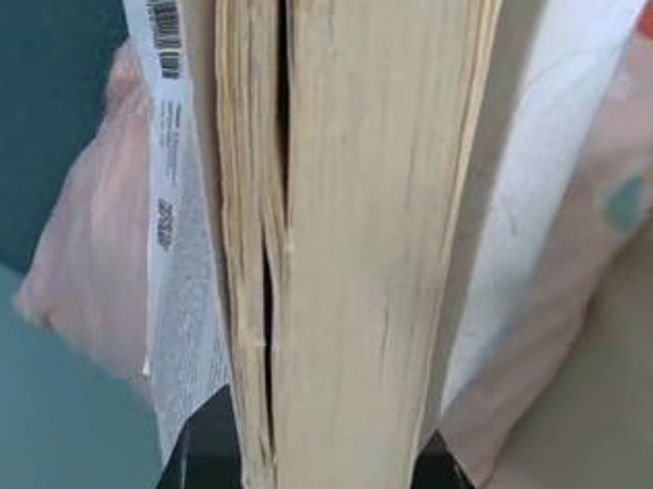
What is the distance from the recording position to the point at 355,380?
67mm

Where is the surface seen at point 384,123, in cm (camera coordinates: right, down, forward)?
(0.4, -0.9, 6.5)

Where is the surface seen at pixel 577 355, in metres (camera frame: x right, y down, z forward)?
(0.117, 0.053, 0.409)

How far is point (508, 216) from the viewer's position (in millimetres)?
75

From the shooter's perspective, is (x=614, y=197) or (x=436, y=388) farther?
(x=614, y=197)

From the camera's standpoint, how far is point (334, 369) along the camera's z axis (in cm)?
6.7

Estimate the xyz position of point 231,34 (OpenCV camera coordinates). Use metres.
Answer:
(-0.007, -0.016, 0.065)

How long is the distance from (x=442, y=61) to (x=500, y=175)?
0.01m

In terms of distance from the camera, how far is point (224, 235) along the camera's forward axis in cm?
6.7

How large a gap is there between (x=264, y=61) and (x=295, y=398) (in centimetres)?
2.6

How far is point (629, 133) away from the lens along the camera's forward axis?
40.3 centimetres

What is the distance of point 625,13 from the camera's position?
0.07m

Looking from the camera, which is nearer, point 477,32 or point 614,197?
point 477,32

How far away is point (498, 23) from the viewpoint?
0.07 metres

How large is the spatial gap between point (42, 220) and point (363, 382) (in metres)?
0.64

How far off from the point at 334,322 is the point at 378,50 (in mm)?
21

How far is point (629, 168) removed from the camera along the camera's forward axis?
41.0cm

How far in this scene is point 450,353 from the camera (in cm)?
6.9

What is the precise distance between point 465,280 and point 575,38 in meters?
0.02

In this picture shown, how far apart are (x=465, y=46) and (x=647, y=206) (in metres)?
0.39

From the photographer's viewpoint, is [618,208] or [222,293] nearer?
[222,293]
